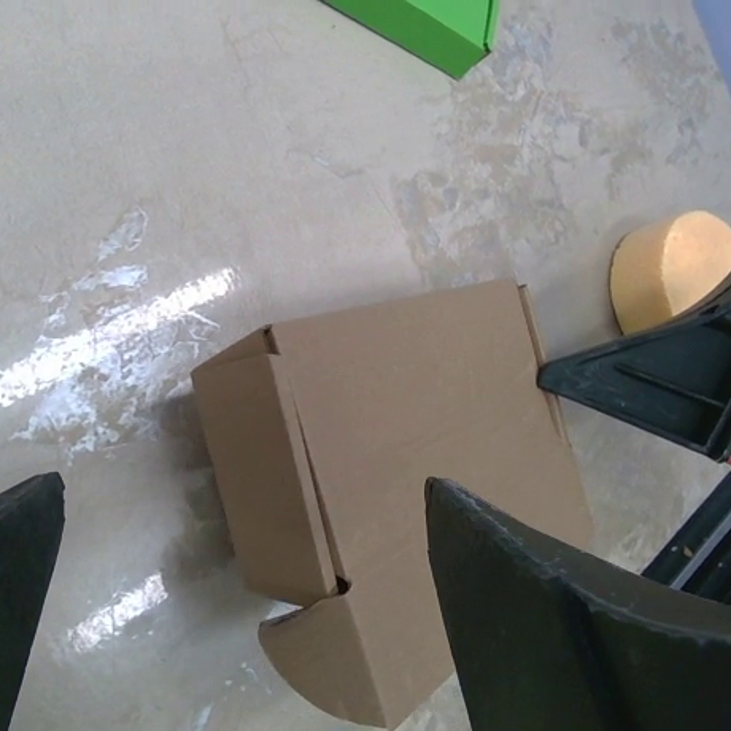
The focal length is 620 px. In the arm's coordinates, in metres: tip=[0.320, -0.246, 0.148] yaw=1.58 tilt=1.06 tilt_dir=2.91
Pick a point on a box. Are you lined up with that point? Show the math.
Box: pixel (331, 413)
Where the gripper would land if it went straight down: (127, 490)
Offset right in the image: about 0.053 m
Offset up in the image: about 0.027 m
Image right, in the arm's axes = (cos(yaw), sin(yaw)) = (cos(1.58), sin(1.58)) = (-0.009, 1.000)
Image up, in the arm's axes = (-sin(yaw), cos(yaw)) = (-1.000, -0.009)
Move = offset right * image right + offset up * image up = 0.053 * (-0.009, 1.000) + 0.027 * (-1.000, -0.009) = (-0.027, 0.053) m
Goal = tip + move = (0.320, -0.246) + (-0.027, 0.053) = (0.293, -0.193) m
Length of the move = sqrt((-0.027)^2 + 0.053^2) = 0.059 m
Lined up (within 0.02 m)? 0.059 >= 0.02, so no
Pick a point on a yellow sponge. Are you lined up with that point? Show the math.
Yellow sponge: pixel (669, 263)
Where the gripper would land if it went straight down: (127, 490)
Offset right in the image: about 0.328 m
Offset up in the image: about 0.144 m
Image right, in the arm's axes = (cos(yaw), sin(yaw)) = (cos(1.58), sin(1.58)) = (-0.009, 1.000)
Image up, in the arm's axes = (-sin(yaw), cos(yaw)) = (-1.000, -0.009)
Move = offset right * image right + offset up * image up = 0.328 * (-0.009, 1.000) + 0.144 * (-1.000, -0.009) = (-0.147, 0.327) m
Goal = tip + move = (0.320, -0.246) + (-0.147, 0.327) = (0.173, 0.081) m
Length of the move = sqrt((-0.147)^2 + 0.327^2) = 0.359 m
Lined up (within 0.02 m)? 0.359 >= 0.02, so no
